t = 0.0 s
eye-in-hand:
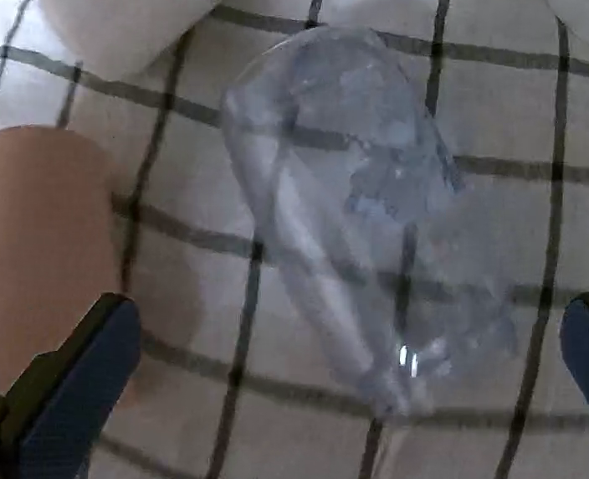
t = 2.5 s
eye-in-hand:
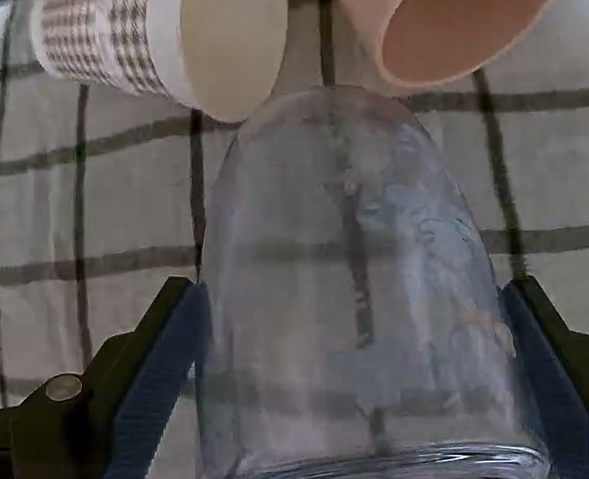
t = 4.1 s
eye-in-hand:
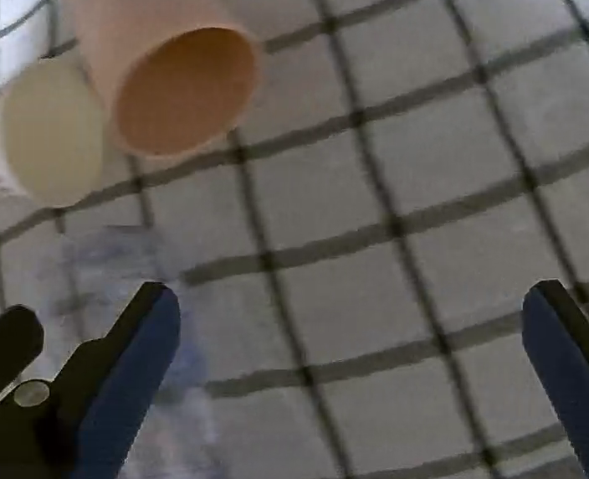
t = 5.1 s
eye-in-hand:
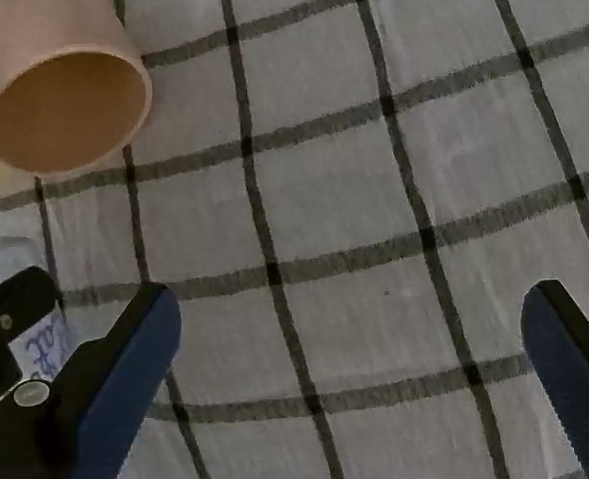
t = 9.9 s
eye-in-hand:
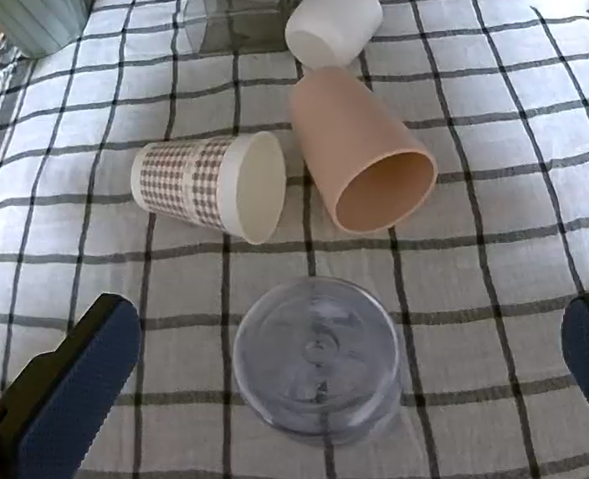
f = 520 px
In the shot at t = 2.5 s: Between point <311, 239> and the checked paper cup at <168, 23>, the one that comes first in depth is point <311, 239>.
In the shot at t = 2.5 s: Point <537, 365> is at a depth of 8.8cm.
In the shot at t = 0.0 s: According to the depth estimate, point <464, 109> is 21.0cm from the camera.
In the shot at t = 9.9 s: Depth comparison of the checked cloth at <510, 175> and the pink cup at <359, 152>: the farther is the checked cloth.
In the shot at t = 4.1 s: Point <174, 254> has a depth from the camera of 24.5cm.
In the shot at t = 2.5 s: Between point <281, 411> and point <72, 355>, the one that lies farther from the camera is point <72, 355>.
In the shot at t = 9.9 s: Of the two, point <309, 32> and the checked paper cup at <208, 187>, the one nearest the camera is the checked paper cup at <208, 187>.
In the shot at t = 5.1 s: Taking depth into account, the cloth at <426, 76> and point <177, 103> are 10.8cm apart.
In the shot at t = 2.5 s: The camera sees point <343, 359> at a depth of 9.1cm.
